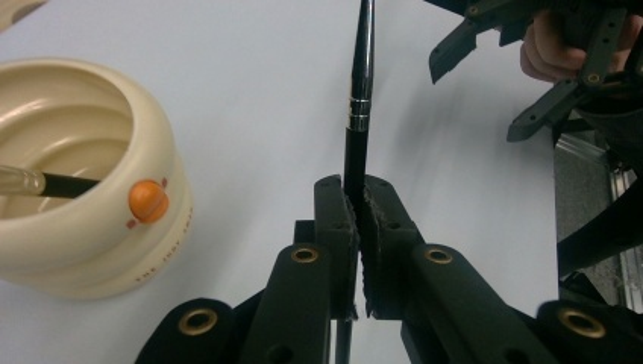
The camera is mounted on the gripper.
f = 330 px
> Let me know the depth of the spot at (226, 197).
~24.2 cm.
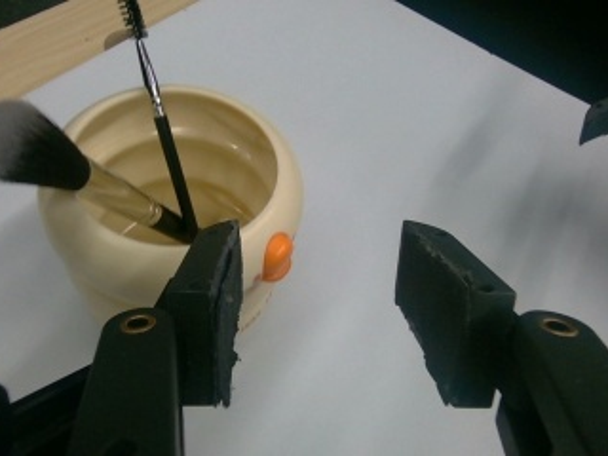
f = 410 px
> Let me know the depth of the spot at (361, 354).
~23.6 cm.
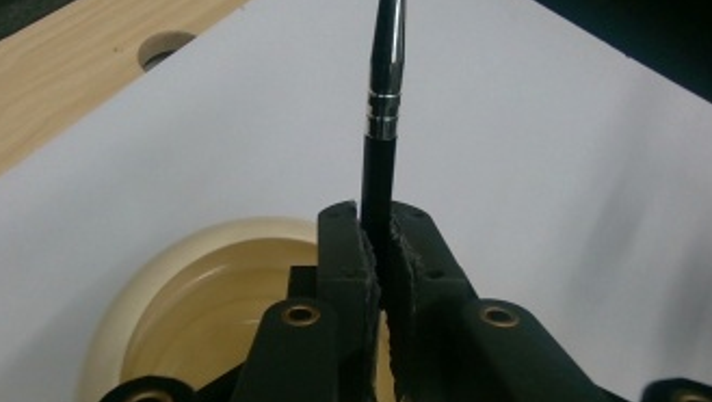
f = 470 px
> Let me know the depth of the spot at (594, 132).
~34.7 cm.
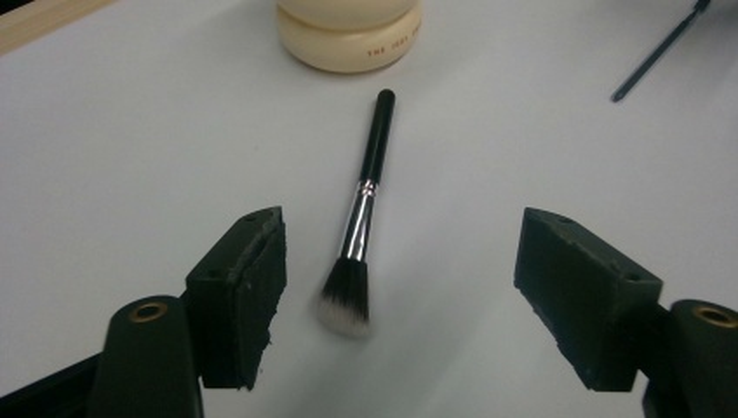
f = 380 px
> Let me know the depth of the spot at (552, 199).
~21.3 cm.
